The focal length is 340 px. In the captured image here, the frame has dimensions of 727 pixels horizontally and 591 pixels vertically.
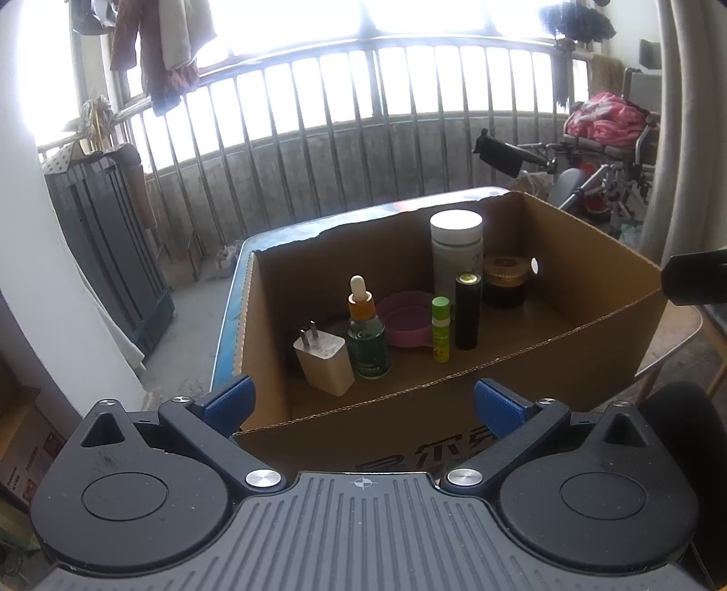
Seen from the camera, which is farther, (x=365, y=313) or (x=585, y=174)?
(x=585, y=174)

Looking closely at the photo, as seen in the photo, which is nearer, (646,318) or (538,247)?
(646,318)

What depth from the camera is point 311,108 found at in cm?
149.6

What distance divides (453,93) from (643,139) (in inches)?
37.84

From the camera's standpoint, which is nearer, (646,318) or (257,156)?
(646,318)

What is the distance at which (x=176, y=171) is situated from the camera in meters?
1.628

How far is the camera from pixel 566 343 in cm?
16.3

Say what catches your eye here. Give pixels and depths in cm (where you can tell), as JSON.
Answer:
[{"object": "black tube", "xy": [468, 312], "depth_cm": 29.1}, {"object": "tall white bottle", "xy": [455, 255], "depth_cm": 30.4}, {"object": "dark cabinet", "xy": [105, 246]}, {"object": "pink bowl", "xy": [407, 321], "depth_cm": 34.8}, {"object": "green dropper bottle", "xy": [367, 339], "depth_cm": 27.7}, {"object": "wheelchair", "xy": [605, 173], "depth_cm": 92.9}]

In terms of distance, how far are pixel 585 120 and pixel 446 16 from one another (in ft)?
2.863

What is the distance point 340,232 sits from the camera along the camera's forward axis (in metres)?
0.324

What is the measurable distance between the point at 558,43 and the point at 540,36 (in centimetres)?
11.5

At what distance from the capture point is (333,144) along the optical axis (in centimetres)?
159.1

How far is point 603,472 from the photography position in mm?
52

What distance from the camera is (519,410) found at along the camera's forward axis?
10.1 centimetres

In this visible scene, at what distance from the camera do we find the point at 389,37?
1275mm

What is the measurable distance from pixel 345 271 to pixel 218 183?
1.707 meters

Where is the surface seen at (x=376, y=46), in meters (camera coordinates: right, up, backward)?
(0.016, 1.232, -1.302)

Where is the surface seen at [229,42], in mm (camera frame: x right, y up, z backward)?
(-754, 1360, -1276)
